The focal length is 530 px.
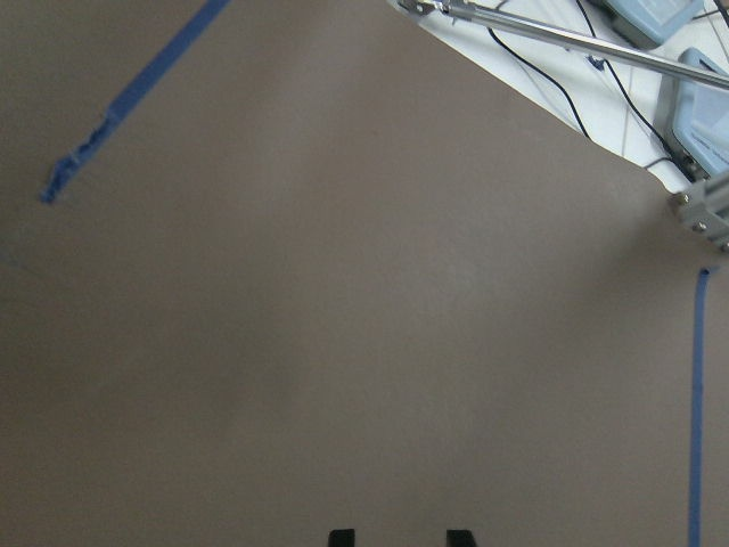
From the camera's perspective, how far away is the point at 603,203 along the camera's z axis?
0.40m

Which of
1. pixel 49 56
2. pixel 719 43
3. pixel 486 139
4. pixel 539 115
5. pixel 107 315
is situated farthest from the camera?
pixel 719 43

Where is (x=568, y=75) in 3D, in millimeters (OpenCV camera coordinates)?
(242, -239, 630)

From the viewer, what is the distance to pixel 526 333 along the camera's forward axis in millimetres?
319

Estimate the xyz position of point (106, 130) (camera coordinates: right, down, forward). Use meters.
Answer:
(-0.125, -0.071, 0.256)

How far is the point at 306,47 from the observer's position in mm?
332

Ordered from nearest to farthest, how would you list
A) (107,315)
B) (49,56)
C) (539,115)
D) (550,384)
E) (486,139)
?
(107,315) < (49,56) < (550,384) < (486,139) < (539,115)

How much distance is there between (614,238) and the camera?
387mm

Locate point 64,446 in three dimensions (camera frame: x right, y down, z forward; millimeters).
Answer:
(-115, 65, 202)

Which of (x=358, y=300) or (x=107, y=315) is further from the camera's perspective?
(x=358, y=300)

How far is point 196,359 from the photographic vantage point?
0.768 feet

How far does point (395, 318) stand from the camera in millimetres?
284

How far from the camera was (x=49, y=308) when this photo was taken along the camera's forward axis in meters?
0.22

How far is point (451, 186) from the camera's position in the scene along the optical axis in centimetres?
33.9

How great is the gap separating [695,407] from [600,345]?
0.09 metres

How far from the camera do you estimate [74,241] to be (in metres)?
0.23

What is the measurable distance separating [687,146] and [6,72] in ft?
2.21

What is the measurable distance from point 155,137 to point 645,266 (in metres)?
0.34

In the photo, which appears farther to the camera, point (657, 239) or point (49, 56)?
point (657, 239)

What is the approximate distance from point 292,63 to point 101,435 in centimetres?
23.2

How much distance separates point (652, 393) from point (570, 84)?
41.5 cm

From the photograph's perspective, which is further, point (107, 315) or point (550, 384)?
point (550, 384)

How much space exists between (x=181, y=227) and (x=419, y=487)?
169 millimetres
